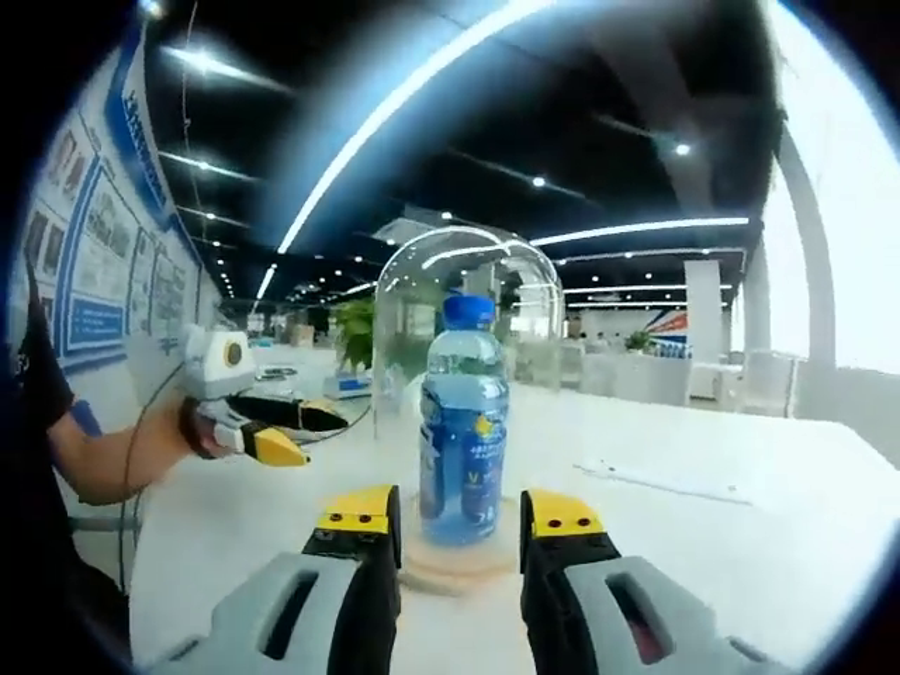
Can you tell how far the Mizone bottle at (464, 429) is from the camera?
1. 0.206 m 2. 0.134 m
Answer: 1. 0.206 m
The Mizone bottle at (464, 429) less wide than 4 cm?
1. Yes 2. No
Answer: 2. No
